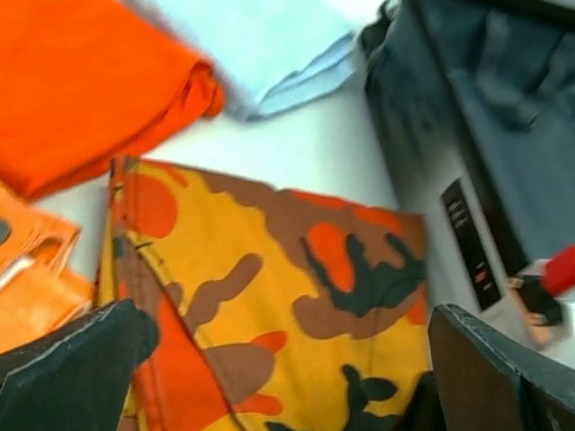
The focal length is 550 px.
The side of the gripper that the towel at [279, 46] is on is the left.
Distance from the fingertips to the orange garment at [51, 81]: 13.3 inches.
Looking down the gripper's axis, the fingertips are behind the towel at [279, 46] by 15.0 inches.
